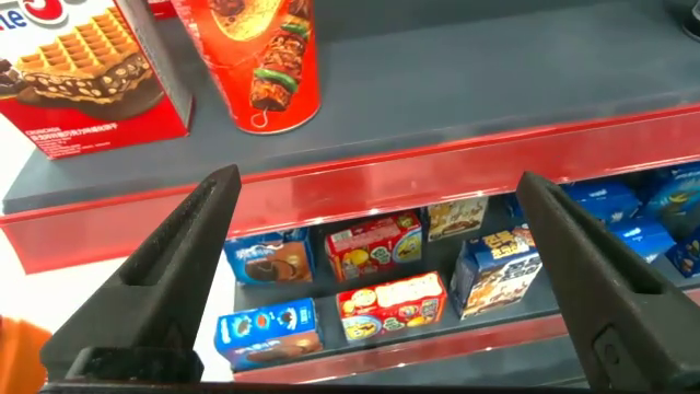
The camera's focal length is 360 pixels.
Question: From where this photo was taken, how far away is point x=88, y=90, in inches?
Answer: 7.9

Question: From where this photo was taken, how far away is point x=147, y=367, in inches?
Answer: 2.6

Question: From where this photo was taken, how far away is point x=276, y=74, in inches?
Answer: 8.1

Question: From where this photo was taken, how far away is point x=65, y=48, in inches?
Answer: 7.2

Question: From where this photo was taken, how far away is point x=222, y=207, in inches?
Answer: 4.3

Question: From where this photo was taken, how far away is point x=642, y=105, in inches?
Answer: 9.3

